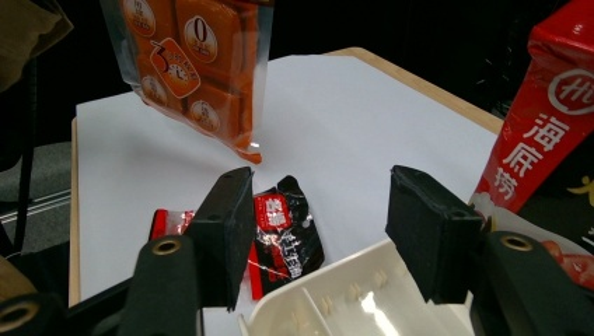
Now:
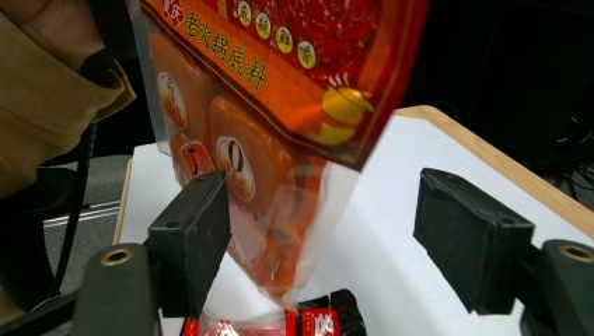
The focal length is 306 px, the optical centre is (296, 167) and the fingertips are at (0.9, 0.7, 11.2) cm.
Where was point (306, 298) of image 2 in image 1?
[259, 190]
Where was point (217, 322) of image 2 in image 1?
[181, 214]
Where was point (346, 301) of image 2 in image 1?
[290, 185]
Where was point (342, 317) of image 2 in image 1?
[288, 197]
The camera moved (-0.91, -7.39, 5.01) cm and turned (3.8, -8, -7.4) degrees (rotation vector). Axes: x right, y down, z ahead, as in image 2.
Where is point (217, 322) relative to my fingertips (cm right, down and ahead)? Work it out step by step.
In image 1: (181, 214)
Lens distortion: small
Without the rotation = (181, 214) rotated by (-3.8, 8, 7.4) degrees = (220, 220)
Disparity in y = 220 − 322 = -102 px
Pixels from centre = 220 − 167 = 53 px
Depth = (focal length × move down − pixels from centre × move ahead) / disparity = (306 × (-7.39) − 53 × 5.01) / (-102) = (-2261.34 − 265.53) / (-102) = -2526.87 / (-102) = 24.8 cm
Right of the camera = (x − centre x) × depth / focal length = (217 − 296) × 24.8 / 306 = -6.4 cm
Down from the camera = (y − centre y) × depth / focal length = (322 − 167) × 24.8 / 306 = 12.6 cm
Offset = (right, down, depth) − fingertips = (-6.4, 12.6, 24.8) − (0.9, 0.7, 11.2) = (-7.3, 11.9, 13.6) cm
Between the fingers? no
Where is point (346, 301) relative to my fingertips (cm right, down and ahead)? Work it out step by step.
In image 1: (290, 185)
Lens distortion: small
Without the rotation = (290, 185) rotated by (-3.8, 8, 7.4) degrees = (329, 207)
Disparity in y = 207 − 301 = -94 px
Pixels from centre = 207 − 167 = 40 px
Depth = (focal length × move down − pixels from centre × move ahead) / disparity = (306 × (-7.39) − 40 × 5.01) / (-94) = (-2261.34 − 200.4) / (-94) = -2461.74 / (-94) = 26.2 cm
Right of the camera = (x − centre x) × depth / focal length = (346 − 296) × 26.2 / 306 = 4.3 cm
Down from the camera = (y − centre y) × depth / focal length = (301 − 167) × 26.2 / 306 = 11.5 cm
Offset = (right, down, depth) − fingertips = (4.3, 11.5, 26.2) − (0.9, 0.7, 11.2) = (3.4, 10.8, 15.0) cm
Between the fingers? no
